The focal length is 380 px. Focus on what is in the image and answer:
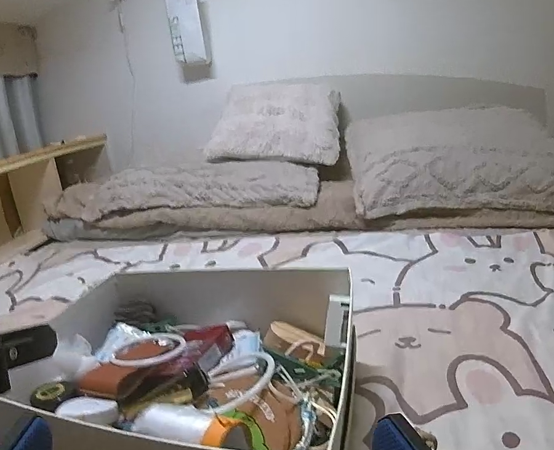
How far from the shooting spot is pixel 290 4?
120.3 centimetres

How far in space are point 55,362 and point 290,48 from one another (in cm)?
124.5

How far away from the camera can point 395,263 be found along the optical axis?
694 mm

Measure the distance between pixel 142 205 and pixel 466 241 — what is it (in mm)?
822

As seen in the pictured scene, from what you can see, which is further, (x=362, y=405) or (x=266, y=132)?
(x=266, y=132)

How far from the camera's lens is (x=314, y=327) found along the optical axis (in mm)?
423

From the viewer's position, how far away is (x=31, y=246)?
1010 millimetres

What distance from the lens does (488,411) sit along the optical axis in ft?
1.017

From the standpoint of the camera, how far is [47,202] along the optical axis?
1.093 metres

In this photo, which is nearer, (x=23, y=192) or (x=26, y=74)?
(x=23, y=192)

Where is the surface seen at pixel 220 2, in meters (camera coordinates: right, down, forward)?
(-0.164, -0.837, 1.228)

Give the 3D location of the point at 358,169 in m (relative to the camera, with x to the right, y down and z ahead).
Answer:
(0.232, -0.162, 1.064)

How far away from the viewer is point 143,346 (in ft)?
1.220

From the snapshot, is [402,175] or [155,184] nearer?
[402,175]

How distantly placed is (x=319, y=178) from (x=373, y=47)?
0.545 meters

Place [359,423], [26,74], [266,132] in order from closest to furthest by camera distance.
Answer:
[359,423] → [266,132] → [26,74]

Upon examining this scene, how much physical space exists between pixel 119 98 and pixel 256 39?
0.591 meters

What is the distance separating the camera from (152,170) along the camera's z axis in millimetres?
1080

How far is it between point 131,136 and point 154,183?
0.531 m

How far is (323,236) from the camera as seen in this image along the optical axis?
2.720 ft

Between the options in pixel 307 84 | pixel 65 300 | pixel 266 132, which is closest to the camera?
pixel 65 300

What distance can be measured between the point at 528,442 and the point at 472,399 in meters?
0.085

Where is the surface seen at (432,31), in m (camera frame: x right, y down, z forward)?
(0.566, -0.709, 1.150)
